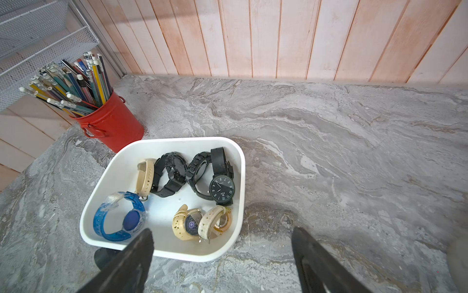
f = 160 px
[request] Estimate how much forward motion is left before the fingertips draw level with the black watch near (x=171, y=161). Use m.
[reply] Close to 0.181m.
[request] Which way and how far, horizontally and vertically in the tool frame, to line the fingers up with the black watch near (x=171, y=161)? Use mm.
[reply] The gripper should go 95mm to the left and 65mm down.
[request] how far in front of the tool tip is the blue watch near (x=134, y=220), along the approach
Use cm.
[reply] I'd say 13.1cm.
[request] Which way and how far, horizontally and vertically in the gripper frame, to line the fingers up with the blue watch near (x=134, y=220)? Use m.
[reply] In the gripper's own frame, pointing the fingers straight at the blue watch near (x=134, y=220) calls for a shift of 0.155m to the left and 0.144m down.
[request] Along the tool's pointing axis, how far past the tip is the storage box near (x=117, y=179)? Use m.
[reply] I'd say 0.178m.
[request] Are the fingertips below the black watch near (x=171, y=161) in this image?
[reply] Yes.
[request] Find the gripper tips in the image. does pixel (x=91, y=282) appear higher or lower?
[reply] In the image, pixel (x=91, y=282) appears lower than the gripper tips.
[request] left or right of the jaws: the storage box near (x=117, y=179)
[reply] For the storage box near (x=117, y=179), it's left.
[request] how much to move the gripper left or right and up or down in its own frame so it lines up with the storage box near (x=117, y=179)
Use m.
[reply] In the gripper frame, pointing the fingers straight at the storage box near (x=117, y=179) calls for a shift of 0.198m to the left and 0.100m down.
